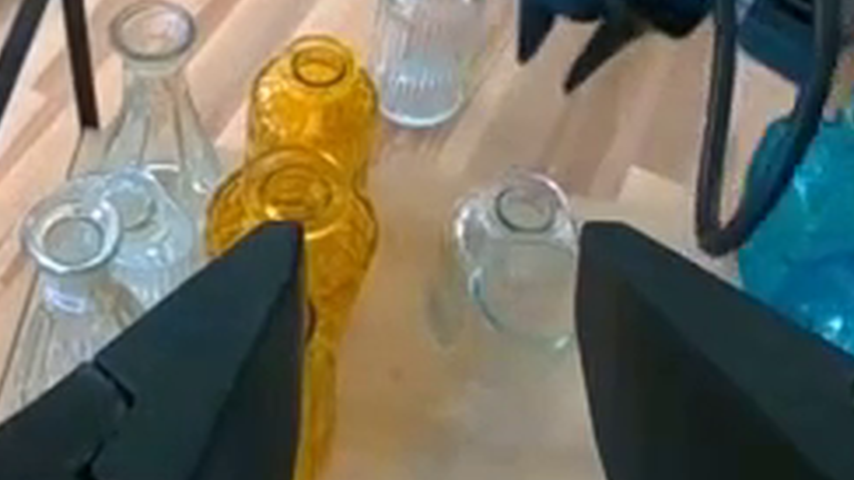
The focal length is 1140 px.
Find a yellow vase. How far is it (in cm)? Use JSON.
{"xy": [313, 113], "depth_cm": 50.9}
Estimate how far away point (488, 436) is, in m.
0.509
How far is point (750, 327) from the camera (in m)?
0.082
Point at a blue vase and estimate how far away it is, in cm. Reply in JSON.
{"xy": [831, 261], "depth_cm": 48.9}
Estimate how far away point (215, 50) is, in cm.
71.3
